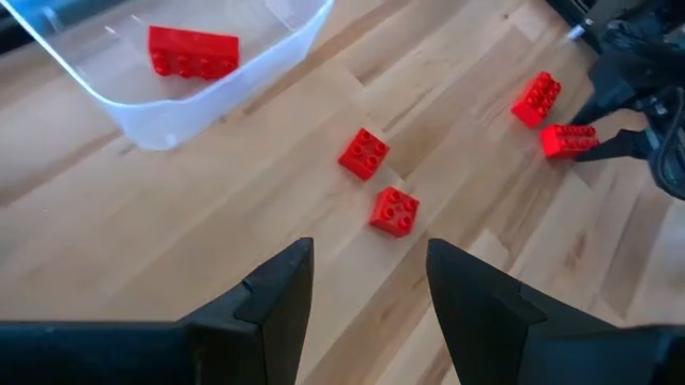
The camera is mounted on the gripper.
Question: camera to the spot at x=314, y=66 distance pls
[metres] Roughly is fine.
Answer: It's 0.33 metres away.

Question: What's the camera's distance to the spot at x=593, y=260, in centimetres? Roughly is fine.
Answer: Somewhere near 37 centimetres.

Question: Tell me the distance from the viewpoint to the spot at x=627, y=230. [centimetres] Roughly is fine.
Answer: Around 40 centimetres.

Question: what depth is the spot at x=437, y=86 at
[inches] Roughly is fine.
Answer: I'd say 15 inches.

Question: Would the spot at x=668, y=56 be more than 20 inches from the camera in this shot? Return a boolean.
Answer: false

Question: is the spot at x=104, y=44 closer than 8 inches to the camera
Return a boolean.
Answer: false

